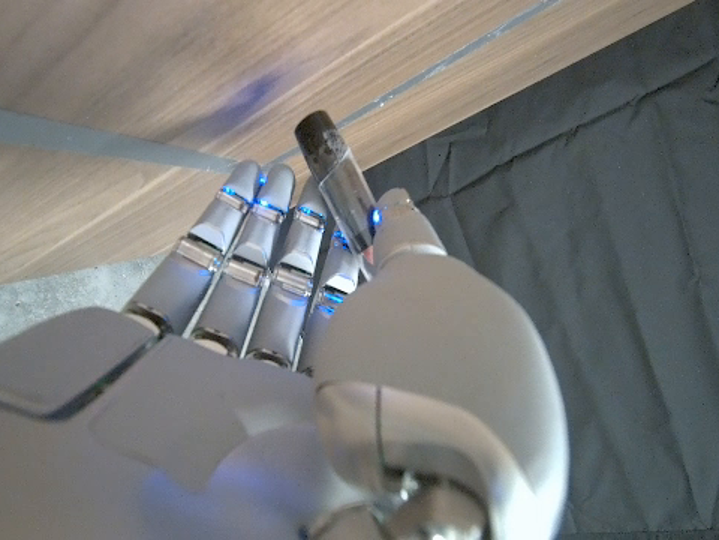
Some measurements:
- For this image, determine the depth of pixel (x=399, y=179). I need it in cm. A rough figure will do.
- 60 cm
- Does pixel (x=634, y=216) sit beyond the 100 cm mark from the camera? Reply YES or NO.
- NO
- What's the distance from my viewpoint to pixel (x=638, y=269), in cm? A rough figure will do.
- 59 cm
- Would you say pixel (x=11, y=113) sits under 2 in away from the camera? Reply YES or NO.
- NO
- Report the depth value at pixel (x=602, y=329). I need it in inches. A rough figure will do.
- 25 in
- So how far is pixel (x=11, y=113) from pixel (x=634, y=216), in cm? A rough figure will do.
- 71 cm
